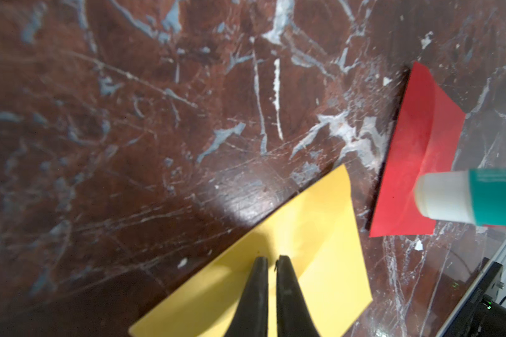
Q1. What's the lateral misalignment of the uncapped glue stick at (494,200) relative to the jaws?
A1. Right by 3.4 inches

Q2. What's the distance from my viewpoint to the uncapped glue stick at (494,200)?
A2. 3.2 inches

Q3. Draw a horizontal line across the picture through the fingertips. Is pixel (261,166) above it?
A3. Yes

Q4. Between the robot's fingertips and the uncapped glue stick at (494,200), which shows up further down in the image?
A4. The robot's fingertips

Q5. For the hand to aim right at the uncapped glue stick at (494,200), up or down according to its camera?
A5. Up

